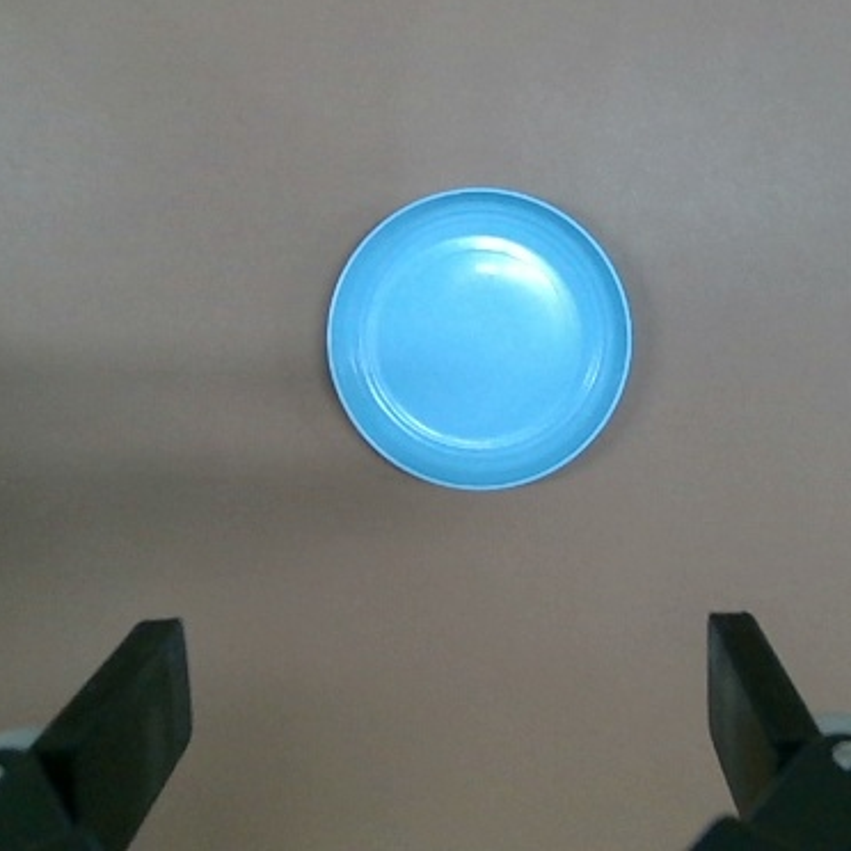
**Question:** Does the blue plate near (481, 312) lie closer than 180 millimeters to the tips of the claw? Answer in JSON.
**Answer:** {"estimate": false}

